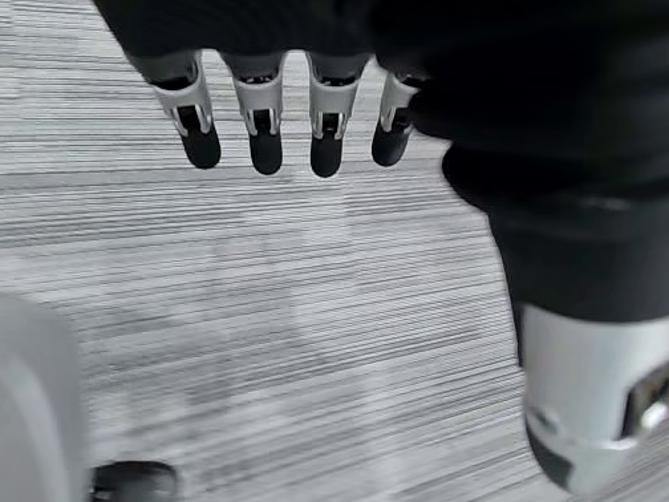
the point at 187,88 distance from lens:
125 millimeters
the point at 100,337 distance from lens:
552 millimeters
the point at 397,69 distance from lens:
72 millimeters
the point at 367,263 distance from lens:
748 millimeters
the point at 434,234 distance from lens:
827 millimeters
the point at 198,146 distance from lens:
164 millimeters
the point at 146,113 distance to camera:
629 millimeters
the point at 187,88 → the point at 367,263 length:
635 millimeters
